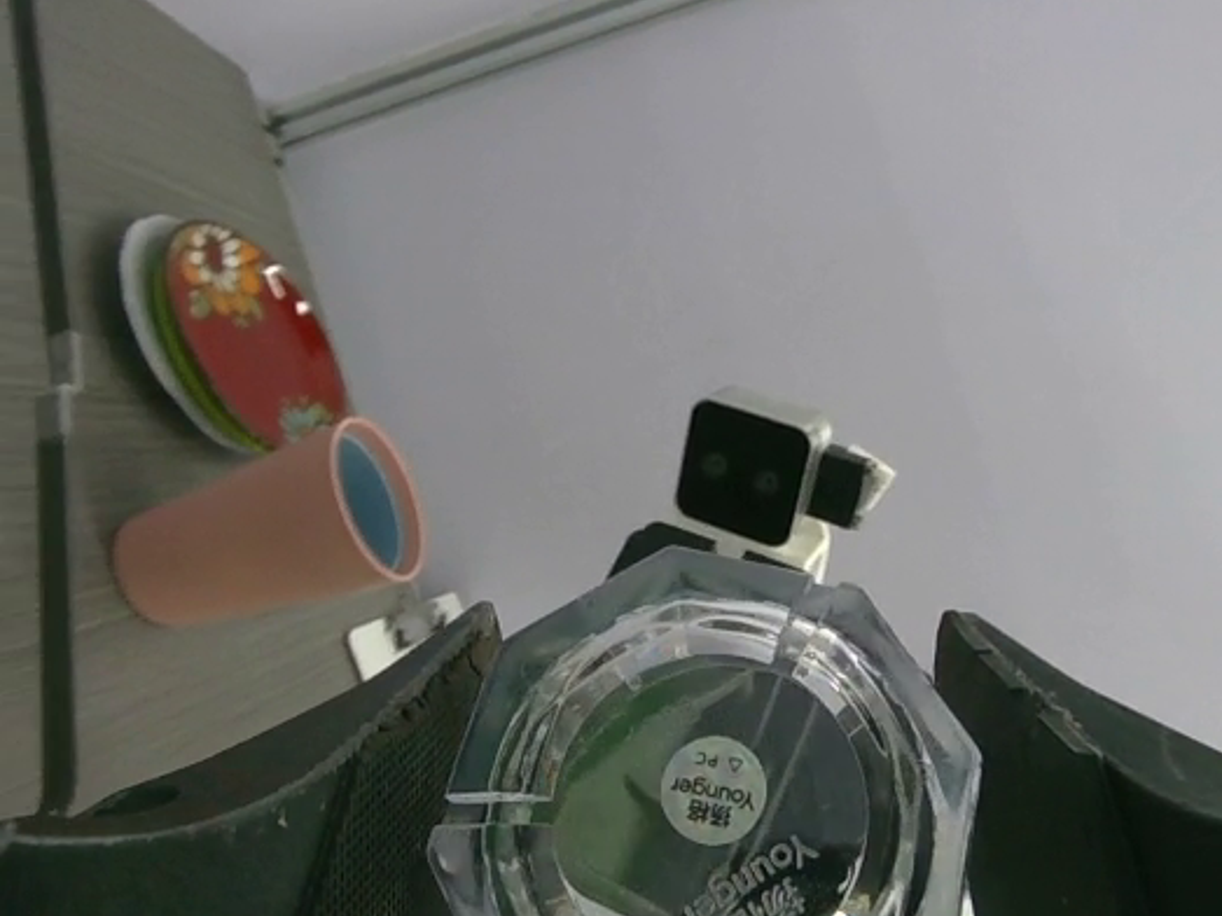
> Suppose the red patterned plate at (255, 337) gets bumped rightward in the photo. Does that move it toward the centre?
yes
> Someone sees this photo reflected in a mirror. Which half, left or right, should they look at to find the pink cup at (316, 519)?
right
